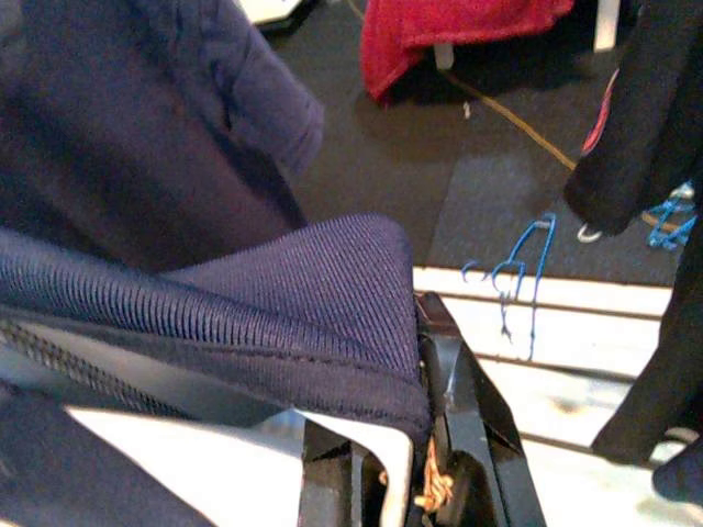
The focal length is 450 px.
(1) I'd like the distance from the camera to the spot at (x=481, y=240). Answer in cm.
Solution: 94.0 cm.
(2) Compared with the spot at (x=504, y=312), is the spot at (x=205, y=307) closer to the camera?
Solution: Yes.
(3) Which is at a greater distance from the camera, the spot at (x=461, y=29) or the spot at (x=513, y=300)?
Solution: The spot at (x=461, y=29).
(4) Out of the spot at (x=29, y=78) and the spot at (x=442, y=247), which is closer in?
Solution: The spot at (x=29, y=78).
